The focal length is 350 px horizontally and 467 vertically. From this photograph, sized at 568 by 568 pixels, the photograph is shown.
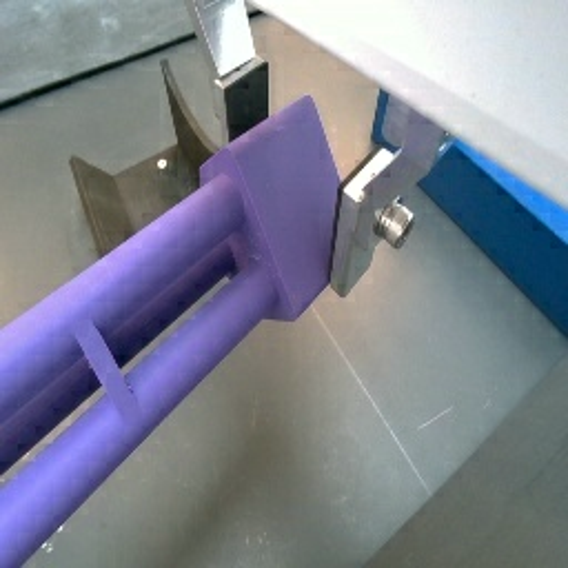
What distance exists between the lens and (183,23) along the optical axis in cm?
47.0

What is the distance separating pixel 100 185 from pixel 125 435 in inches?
10.33

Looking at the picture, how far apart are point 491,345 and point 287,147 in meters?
0.22

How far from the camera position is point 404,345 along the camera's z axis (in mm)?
261

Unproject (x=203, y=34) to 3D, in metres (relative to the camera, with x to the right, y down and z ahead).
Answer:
(-0.028, -0.071, 0.130)

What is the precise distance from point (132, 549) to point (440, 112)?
229mm

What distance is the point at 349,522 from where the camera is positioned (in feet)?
0.68

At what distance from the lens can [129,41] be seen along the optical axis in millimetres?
448

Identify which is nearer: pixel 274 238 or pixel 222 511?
pixel 274 238

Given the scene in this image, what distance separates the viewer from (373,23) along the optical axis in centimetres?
6.7

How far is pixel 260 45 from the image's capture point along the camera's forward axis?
1.543 feet

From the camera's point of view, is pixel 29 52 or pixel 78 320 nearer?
pixel 78 320

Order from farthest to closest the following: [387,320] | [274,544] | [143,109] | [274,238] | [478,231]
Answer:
1. [143,109]
2. [478,231]
3. [387,320]
4. [274,544]
5. [274,238]

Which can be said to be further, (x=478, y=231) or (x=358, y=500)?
(x=478, y=231)

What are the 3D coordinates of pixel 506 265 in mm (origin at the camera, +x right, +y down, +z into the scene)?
(190, -12, 285)

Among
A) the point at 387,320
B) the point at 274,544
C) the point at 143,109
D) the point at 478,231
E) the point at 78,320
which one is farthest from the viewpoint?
the point at 143,109

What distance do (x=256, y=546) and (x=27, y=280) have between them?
250mm

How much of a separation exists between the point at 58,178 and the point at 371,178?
1.177ft

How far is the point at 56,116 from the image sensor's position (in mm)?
402

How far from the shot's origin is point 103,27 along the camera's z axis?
437mm

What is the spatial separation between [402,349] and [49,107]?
0.44m

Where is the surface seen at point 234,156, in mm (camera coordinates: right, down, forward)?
(-15, -32, 116)

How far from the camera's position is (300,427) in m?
0.23
